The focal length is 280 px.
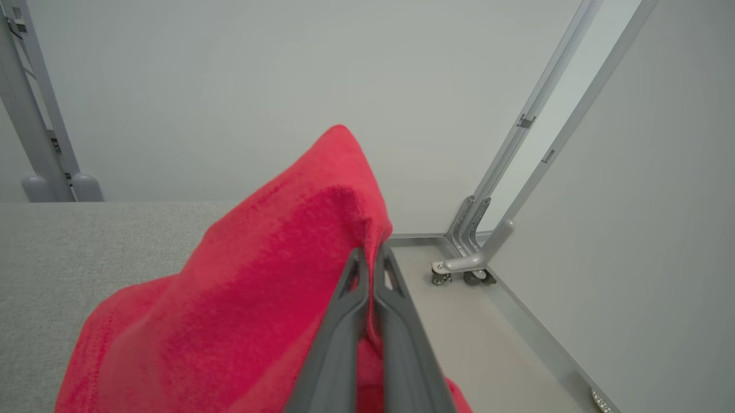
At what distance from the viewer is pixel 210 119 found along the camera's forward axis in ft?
1.533

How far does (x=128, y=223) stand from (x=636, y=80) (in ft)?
2.396

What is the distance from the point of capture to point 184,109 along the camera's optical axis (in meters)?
0.448

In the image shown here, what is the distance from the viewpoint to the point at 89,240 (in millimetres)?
266

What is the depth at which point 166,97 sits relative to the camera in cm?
43.1

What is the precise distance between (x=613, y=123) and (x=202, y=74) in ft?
2.182

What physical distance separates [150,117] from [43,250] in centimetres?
28.6

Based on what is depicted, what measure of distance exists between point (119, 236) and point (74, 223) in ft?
0.163

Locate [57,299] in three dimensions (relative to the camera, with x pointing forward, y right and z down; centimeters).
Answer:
(21.1, -23.9, 5.3)

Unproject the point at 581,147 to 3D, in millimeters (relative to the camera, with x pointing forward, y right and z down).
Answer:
(505, 391, -153)

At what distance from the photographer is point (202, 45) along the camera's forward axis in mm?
403

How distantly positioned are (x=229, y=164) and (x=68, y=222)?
27.3 centimetres

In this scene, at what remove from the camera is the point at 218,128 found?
48.0 cm

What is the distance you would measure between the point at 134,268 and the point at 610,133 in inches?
27.08

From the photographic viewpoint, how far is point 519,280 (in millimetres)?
648

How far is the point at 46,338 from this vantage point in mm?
188

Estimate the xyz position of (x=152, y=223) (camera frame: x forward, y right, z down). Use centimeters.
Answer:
(30.9, -23.5, -0.8)

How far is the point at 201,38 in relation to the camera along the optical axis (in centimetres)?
39.7
